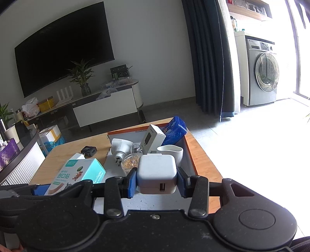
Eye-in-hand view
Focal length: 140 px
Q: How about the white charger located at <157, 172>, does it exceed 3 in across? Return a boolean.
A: False
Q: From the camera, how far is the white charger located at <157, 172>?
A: 11.6 cm.
